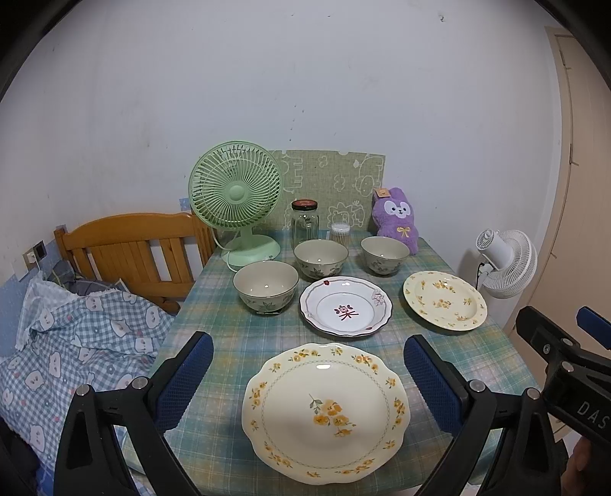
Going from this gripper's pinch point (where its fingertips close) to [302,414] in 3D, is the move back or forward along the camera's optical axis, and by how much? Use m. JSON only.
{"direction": "forward", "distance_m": 0.138}

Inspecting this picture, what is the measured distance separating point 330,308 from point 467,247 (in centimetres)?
76.2

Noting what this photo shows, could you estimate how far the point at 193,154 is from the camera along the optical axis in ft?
2.031

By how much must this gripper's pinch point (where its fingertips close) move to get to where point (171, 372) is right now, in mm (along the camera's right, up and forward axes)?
(-52, -6, -59)

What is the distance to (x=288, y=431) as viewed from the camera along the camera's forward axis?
243 mm

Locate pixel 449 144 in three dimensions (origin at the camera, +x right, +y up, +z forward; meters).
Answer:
(0.493, 0.423, 0.627)

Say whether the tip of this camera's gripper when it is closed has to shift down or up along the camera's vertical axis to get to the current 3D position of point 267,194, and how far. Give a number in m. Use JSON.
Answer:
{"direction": "up", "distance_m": 0.194}

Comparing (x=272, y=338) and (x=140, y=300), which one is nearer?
(x=272, y=338)

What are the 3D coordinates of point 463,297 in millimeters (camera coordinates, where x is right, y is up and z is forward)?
(365, -74, 459)

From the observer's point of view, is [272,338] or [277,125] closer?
[272,338]

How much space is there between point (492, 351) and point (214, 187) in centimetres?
66.6

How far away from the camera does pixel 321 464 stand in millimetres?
199

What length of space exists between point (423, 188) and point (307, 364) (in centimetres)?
69.6

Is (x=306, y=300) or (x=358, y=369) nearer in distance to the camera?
(x=358, y=369)

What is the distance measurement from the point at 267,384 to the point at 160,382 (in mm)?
258

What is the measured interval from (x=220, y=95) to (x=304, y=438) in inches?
32.54

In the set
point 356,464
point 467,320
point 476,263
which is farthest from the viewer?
point 476,263

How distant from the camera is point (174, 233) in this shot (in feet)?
2.366

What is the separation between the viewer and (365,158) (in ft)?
2.177

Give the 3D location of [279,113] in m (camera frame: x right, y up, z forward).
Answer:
(-0.083, 0.450, 0.581)

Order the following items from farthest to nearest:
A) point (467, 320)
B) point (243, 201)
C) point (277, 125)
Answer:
point (277, 125) → point (243, 201) → point (467, 320)

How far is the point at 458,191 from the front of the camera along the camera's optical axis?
2.345 ft

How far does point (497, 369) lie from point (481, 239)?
0.572m

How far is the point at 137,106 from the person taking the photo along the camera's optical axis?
49.2 cm

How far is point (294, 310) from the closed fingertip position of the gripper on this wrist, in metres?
0.337

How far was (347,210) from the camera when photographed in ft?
2.467

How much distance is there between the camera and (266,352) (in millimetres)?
369
